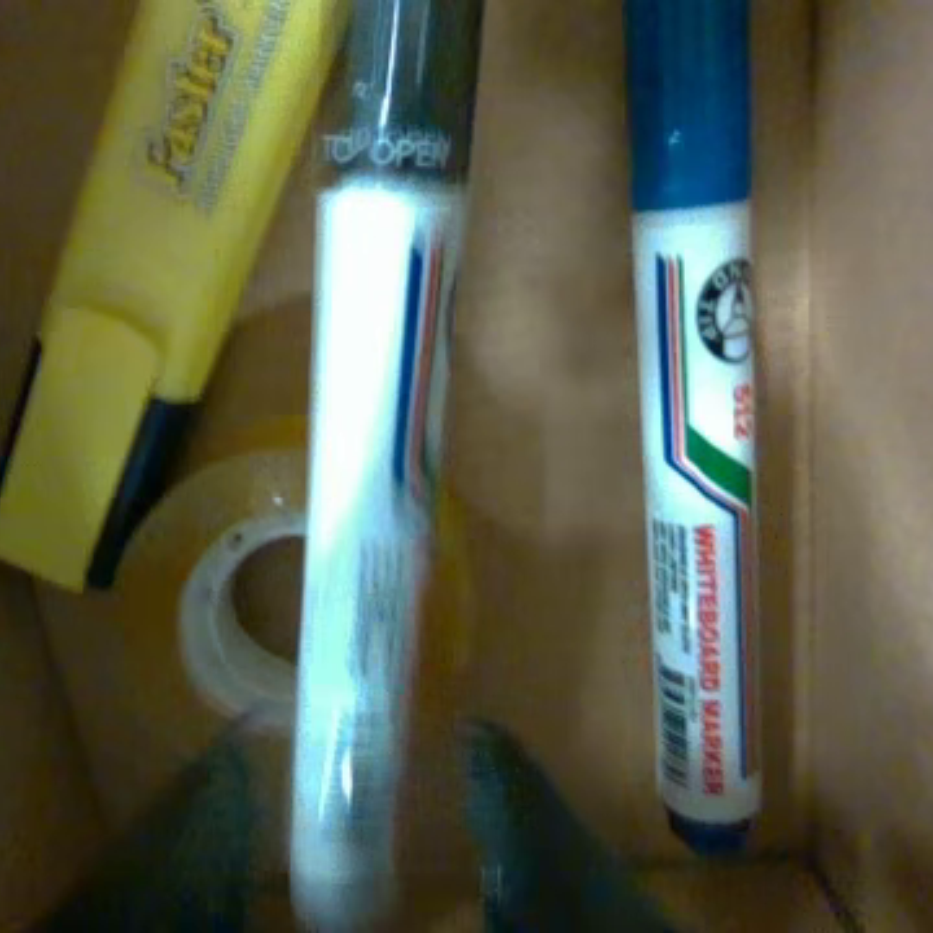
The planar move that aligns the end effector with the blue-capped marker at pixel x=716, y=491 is five centimetres right and two centimetres up.
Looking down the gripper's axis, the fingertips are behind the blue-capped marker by three centimetres.
